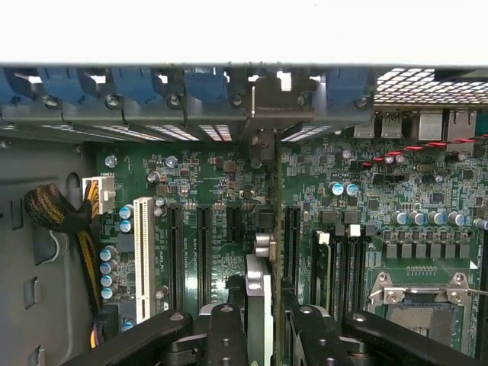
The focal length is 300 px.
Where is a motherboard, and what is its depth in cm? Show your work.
Location: (383, 238)
Endpoints: (100, 225), (482, 248)
Apparent span = sqrt((482 - 100)**2 + (248 - 225)**2) = 383 px
Physical span ~ 27.6 cm
Depth = focal length * physical span / apparent span = 300 * 27.6 / 383 = 21.6 cm
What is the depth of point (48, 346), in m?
0.170
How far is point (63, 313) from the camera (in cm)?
18.4
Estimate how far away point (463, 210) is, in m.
0.214
